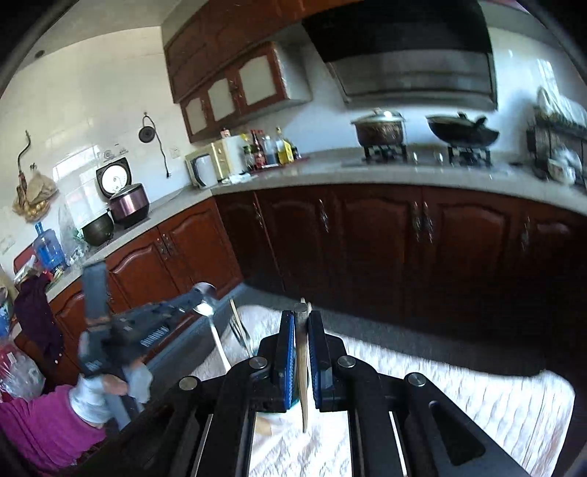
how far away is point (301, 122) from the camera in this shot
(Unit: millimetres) 1298 millimetres.
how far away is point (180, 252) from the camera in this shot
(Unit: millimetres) 1212 millimetres.
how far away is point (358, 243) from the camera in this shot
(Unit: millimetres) 954 millimetres.
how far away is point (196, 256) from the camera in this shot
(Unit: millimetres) 1311 millimetres.
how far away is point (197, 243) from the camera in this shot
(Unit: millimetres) 1301 millimetres.
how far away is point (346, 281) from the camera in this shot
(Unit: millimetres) 1119 millimetres.
